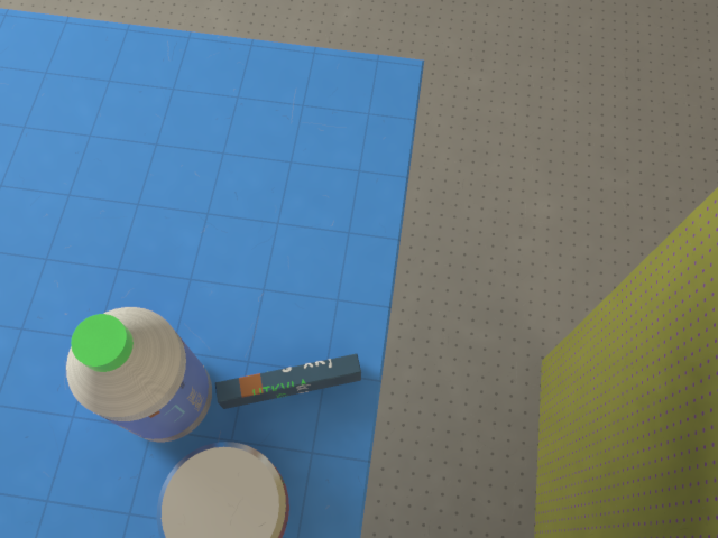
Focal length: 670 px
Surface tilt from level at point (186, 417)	90 deg
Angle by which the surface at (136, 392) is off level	53 deg
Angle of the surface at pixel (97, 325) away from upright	90 deg
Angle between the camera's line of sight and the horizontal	67 deg
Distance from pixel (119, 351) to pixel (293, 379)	14.6cm
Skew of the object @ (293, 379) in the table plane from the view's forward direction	77 deg
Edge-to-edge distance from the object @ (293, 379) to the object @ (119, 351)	0.7cm
